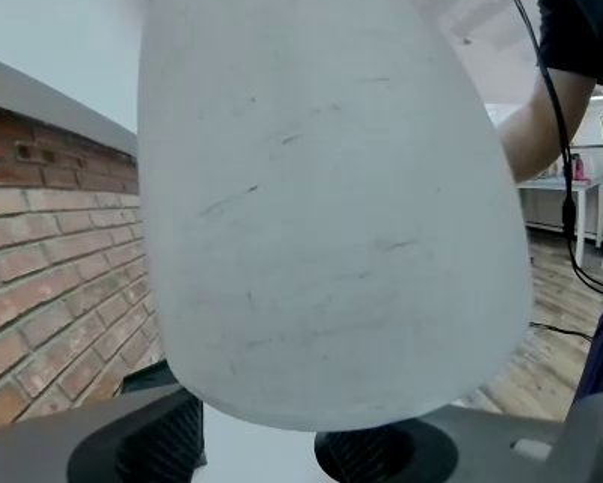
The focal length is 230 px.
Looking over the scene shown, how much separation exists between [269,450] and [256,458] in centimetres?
2.4

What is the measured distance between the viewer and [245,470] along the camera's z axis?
0.739 ft

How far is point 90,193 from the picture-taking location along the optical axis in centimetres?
47.8

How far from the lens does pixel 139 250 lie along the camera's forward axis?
0.654m

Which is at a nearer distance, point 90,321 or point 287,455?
point 287,455

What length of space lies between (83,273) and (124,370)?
0.251 metres

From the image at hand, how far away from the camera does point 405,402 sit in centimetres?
4.7

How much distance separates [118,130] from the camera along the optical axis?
50.7 centimetres

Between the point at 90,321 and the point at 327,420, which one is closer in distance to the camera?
the point at 327,420

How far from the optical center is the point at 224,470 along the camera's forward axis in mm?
225

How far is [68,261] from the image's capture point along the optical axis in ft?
1.119

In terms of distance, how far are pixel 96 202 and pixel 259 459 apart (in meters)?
0.729

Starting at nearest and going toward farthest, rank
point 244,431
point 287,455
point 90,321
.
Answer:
point 287,455 → point 244,431 → point 90,321

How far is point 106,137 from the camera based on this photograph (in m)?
0.508

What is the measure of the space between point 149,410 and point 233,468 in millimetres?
333

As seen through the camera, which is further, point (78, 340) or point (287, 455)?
point (78, 340)

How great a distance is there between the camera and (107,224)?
0.520m

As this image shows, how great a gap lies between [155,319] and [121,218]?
1.138 ft

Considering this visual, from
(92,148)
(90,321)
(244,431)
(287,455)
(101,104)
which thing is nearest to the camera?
(287,455)

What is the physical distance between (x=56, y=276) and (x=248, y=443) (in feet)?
1.583

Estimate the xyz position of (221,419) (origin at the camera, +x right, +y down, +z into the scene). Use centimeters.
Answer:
(-13.8, 32.2, 32.4)

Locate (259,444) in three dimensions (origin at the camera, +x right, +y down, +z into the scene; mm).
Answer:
(-56, 313, 268)

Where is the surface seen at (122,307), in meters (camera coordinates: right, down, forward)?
(-0.467, 0.166, 0.473)
